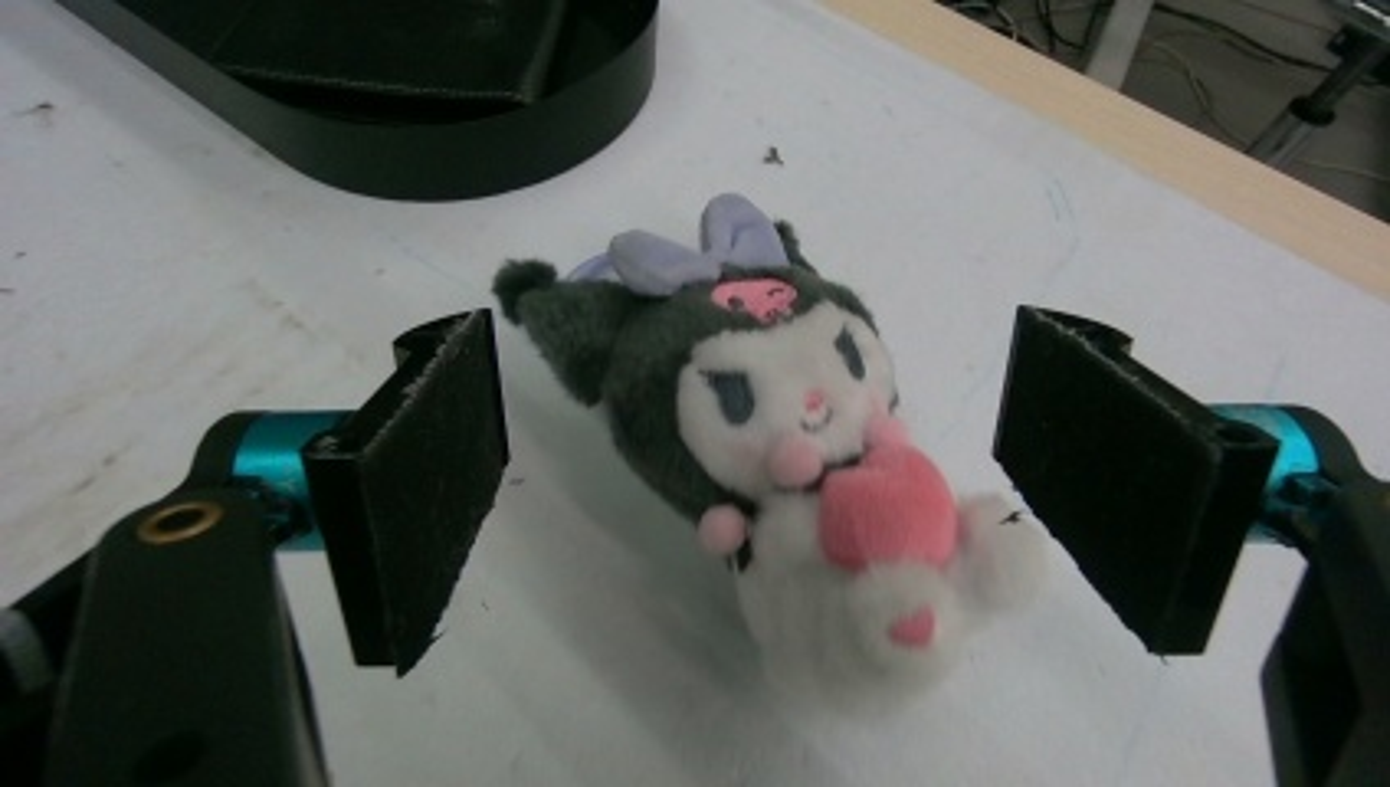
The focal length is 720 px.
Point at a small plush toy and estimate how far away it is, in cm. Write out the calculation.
Position in the image: (722, 349)
Endpoints: (631, 234), (946, 661)
Apparent size = √((946 − 631)² + (661 − 234)²) = 531 px
True size ≈ 10.9 cm
Depth = focal length × true size ÷ apparent size = 720 × 10.9 ÷ 531 = 14.8 cm
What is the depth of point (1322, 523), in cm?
7.1
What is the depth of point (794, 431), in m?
0.139
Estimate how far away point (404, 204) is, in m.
0.226
